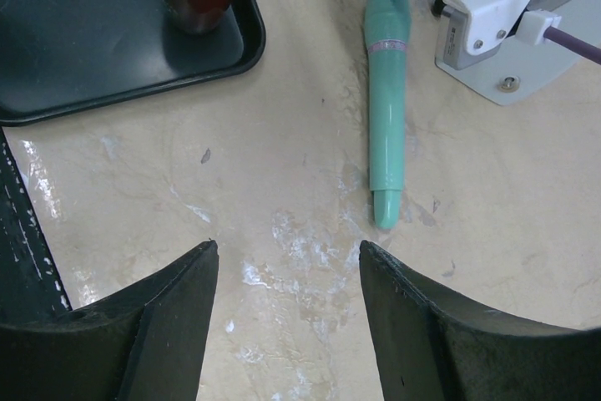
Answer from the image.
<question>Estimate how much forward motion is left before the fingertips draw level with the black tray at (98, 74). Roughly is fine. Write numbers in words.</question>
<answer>Twenty centimetres.</answer>
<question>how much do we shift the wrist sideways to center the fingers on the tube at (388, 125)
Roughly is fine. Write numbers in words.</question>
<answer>Right nine centimetres.</answer>
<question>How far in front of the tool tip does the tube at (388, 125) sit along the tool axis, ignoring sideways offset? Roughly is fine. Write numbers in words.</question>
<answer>Twenty centimetres.</answer>
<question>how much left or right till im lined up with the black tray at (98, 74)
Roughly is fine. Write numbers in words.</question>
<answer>Left sixteen centimetres.</answer>
